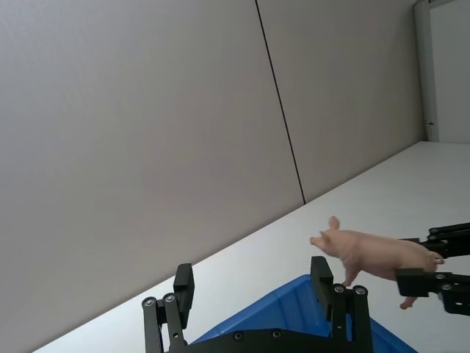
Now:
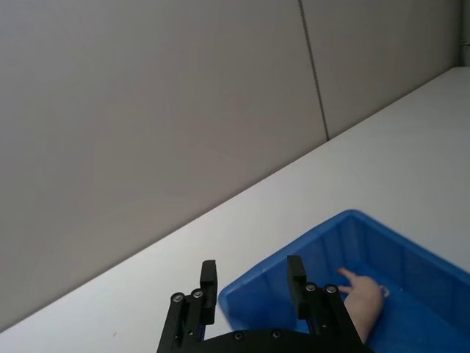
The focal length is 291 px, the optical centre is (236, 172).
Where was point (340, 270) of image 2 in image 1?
hidden
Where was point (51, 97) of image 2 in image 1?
[47, 158]
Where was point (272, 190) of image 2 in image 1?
[247, 250]
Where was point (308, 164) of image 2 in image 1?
[283, 226]
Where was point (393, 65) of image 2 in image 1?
[363, 138]
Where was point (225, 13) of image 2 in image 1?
[209, 92]
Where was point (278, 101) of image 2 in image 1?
[256, 168]
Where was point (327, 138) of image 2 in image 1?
[304, 201]
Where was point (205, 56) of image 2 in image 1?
[190, 127]
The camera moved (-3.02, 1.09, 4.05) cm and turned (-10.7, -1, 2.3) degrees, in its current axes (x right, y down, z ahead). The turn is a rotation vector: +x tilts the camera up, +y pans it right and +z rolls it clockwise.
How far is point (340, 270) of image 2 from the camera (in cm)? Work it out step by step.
Same point in image 1: hidden, so can't triangulate
Depth by eye: about 30.5 cm
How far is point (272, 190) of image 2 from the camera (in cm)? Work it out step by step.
Same point in image 1: (247, 250)
Lens distortion: small
With the camera's turn undone = (247, 250) rotated by (10.7, 1, -2.3) degrees = (254, 193)
Disparity in x = 254 - 272 = -18 px
Pixels from centre = 254 - 236 = 18 px
Depth = (focal length * move right - pixels from centre * move ahead) / disparity = (291 * (-3.02) - 18 * 4.05) / (-18) = (-878.82 - 72.9) / (-18) = -951.72 / (-18) = 52.9 cm
